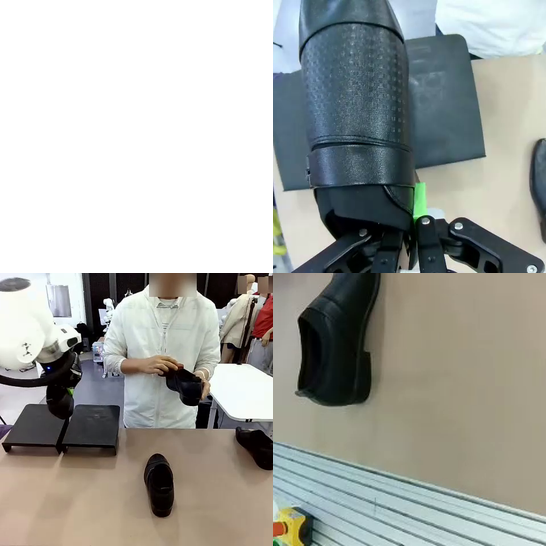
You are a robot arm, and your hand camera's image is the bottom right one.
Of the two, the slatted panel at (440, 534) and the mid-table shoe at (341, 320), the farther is the slatted panel.
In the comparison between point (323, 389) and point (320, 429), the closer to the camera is point (323, 389).
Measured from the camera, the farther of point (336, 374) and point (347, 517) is point (347, 517).
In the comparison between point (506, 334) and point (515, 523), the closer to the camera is point (506, 334).
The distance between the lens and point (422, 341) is 52.6 cm.
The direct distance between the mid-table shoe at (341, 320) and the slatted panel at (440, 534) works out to 38.1 cm.
